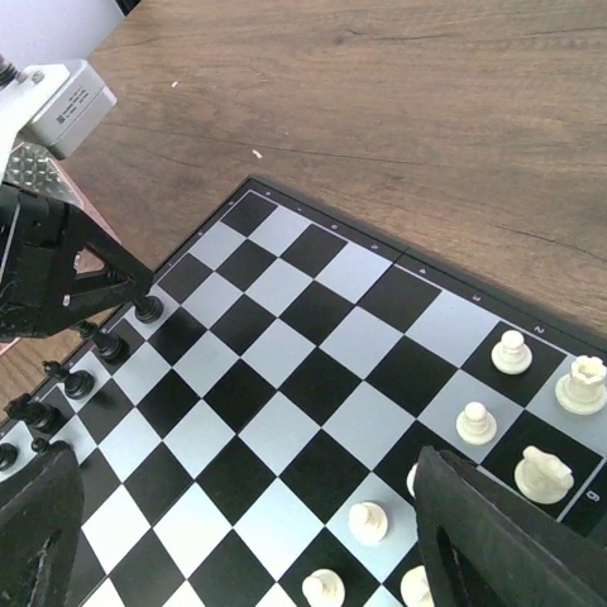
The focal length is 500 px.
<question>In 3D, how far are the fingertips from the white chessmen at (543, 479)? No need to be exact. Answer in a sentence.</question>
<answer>The distance from the fingertips to the white chessmen at (543, 479) is 14 centimeters.</answer>
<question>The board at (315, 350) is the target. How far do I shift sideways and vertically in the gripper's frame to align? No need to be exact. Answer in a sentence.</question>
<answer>Move the gripper 4 centimeters to the right and 6 centimeters down.</answer>
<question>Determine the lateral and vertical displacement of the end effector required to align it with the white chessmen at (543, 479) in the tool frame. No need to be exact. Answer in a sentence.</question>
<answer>Move the gripper 11 centimeters to the right and 6 centimeters down.</answer>
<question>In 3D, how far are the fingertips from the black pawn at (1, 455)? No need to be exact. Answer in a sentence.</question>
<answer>The distance from the fingertips to the black pawn at (1, 455) is 26 centimeters.</answer>
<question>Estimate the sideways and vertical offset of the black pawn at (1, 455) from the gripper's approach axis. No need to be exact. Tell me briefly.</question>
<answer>Shift 15 centimeters to the left and 14 centimeters down.</answer>
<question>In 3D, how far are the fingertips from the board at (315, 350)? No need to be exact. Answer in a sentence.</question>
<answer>The distance from the fingertips to the board is 18 centimeters.</answer>
